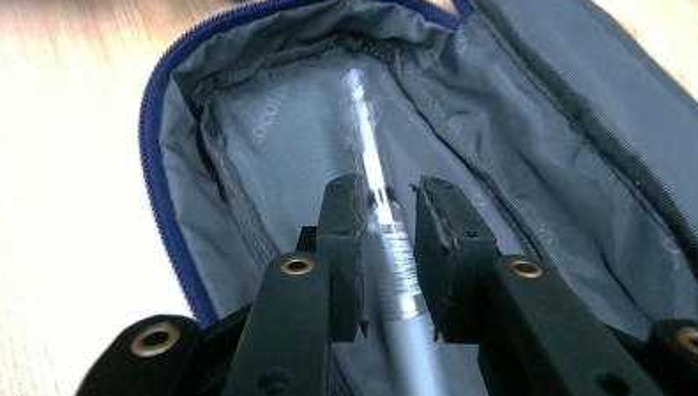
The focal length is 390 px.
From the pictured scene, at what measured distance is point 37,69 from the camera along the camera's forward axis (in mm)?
169

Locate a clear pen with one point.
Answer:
(364, 117)

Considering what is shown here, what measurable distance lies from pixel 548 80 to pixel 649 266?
72 mm

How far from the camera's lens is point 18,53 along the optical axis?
0.17 m

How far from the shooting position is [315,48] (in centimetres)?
17.5

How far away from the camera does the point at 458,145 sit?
161 mm

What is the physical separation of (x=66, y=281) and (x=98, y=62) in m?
0.10

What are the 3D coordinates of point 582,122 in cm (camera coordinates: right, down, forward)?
(8.2, -2.6, 13.1)

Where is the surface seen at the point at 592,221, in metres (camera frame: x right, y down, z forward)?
(0.086, 0.008, 0.133)

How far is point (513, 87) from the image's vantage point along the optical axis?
5.78 inches

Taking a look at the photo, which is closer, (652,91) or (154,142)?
(154,142)

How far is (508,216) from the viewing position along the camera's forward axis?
150 millimetres

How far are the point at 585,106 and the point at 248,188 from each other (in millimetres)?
126

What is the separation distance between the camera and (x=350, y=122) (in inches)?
6.27

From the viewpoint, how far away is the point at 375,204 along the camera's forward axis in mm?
124

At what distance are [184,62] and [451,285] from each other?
113 millimetres

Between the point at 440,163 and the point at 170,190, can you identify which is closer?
the point at 170,190

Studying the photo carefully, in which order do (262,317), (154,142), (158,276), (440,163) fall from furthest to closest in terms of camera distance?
(440,163), (158,276), (154,142), (262,317)
